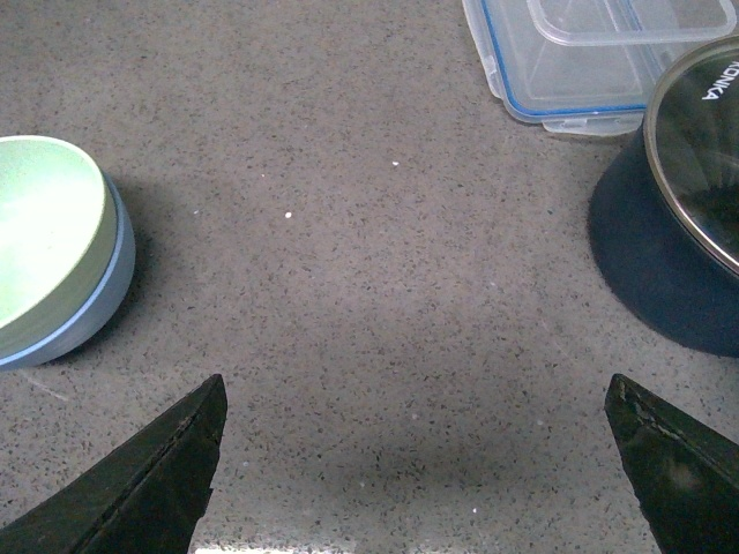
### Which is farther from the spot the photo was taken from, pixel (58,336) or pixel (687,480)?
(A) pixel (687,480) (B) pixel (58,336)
(B)

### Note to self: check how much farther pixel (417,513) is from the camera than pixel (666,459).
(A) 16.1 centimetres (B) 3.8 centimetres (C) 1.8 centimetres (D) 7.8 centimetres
(A)

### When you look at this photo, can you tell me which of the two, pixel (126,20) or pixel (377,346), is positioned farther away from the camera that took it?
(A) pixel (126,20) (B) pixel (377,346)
(A)

